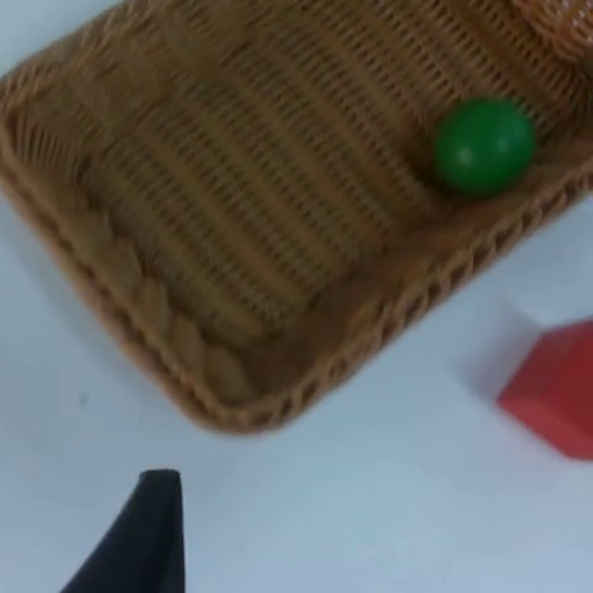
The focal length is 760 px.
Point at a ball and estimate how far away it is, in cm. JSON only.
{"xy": [484, 145], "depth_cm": 35.1}
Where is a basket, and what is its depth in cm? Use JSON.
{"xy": [215, 159], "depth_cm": 37.5}
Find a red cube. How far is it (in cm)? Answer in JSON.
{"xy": [547, 394], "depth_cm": 32.6}
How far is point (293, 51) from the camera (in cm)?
38.6
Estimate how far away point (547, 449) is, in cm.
36.6
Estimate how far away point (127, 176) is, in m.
0.374
